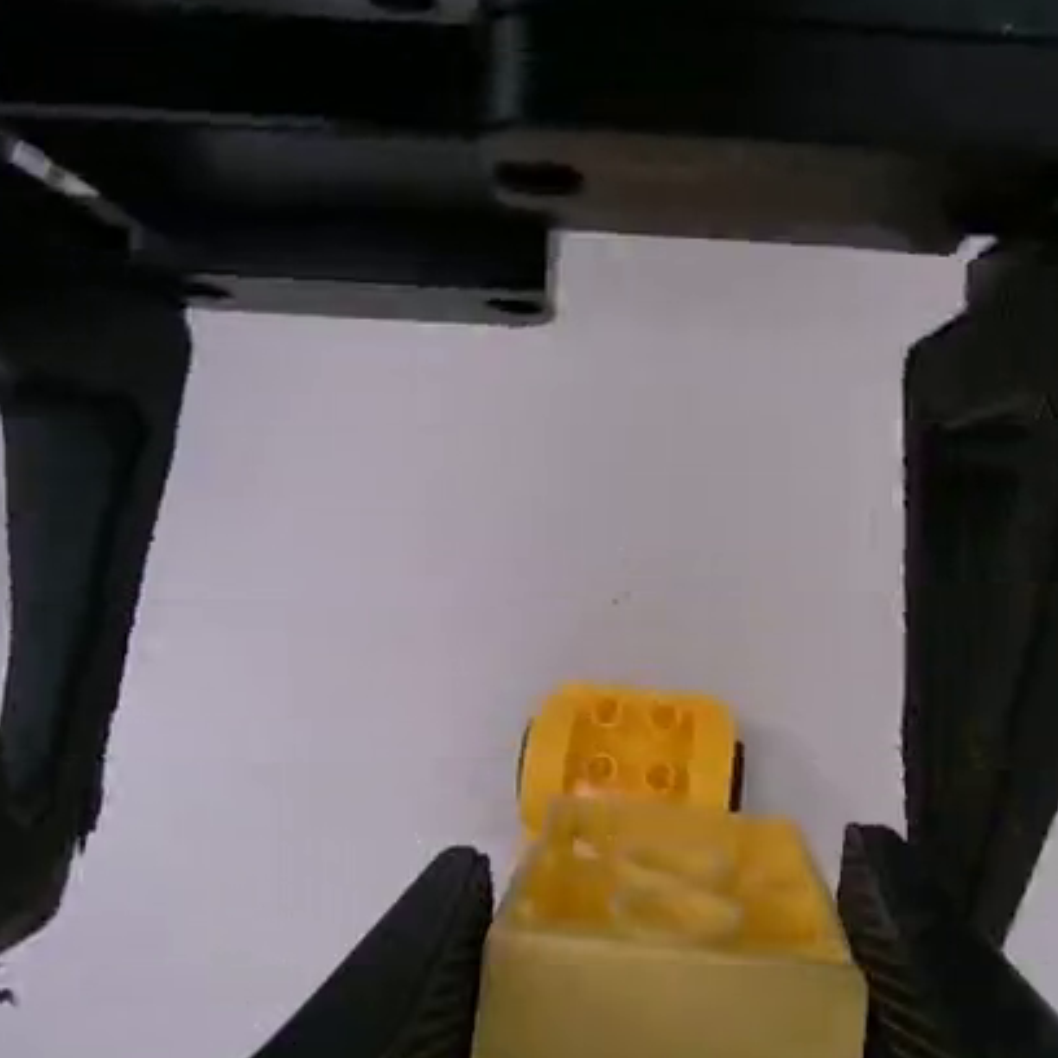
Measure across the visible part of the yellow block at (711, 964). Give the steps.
True size ≈ 3.0 cm
Opposite edges: (486, 964), (854, 964)
Size in the image = 854 - 486 = 368 px
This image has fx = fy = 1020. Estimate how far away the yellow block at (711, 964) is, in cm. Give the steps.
Depth = focal length * true size / size in the image = 1020 * 3.0 / 368 = 8.3 cm
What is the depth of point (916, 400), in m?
0.132
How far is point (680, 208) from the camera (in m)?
0.093
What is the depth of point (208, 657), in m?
0.313
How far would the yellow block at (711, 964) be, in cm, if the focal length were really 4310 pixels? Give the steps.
Depth = focal length * true size / size in the image = 4310 * 3.0 / 368 = 35.1 cm
